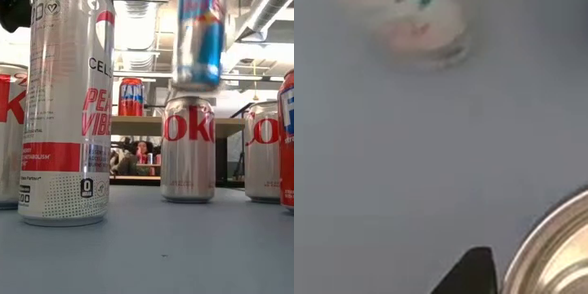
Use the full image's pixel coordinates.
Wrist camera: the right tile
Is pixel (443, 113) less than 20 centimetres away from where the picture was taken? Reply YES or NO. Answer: NO.
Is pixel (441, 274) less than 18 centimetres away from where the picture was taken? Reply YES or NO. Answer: NO.
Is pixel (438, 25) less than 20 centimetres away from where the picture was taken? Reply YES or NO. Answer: NO.
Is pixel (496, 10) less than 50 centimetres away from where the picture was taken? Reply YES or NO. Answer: YES.
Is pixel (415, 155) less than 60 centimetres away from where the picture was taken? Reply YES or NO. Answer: YES.
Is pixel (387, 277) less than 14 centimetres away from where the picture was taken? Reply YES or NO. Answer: NO.
